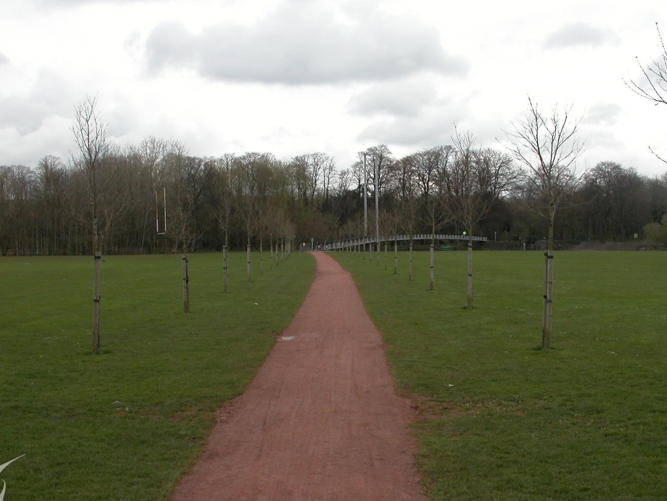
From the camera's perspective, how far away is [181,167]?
7521 centimetres

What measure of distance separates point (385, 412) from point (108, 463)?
3.78m

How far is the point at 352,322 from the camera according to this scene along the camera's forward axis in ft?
60.5

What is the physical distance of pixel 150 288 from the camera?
104 feet

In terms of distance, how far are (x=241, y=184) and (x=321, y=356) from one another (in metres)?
46.2

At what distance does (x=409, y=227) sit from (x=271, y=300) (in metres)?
18.5

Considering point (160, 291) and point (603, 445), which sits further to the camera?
point (160, 291)

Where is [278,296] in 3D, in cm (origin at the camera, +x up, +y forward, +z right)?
(-188, 2633, -221)

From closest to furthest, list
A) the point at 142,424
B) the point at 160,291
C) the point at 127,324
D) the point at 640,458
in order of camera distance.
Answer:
the point at 640,458 < the point at 142,424 < the point at 127,324 < the point at 160,291

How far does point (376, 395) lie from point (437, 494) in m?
4.12

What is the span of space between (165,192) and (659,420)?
49.1 metres

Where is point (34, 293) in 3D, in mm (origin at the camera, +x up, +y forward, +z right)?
(-1889, 28602, -12936)

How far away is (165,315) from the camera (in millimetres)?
20639

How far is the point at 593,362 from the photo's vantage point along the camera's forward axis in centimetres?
1208

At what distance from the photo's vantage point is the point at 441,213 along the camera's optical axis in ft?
111

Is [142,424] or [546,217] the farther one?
[546,217]

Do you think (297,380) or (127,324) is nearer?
(297,380)

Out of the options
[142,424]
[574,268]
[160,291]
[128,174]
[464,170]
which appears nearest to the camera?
[142,424]

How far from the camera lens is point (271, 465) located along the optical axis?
6.93 m

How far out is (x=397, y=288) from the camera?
96.8 feet

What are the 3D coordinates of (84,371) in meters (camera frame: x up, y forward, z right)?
(-2.20, 11.95, -4.53)

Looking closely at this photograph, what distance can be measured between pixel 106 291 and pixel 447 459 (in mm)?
25476

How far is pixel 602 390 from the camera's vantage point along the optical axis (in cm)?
989
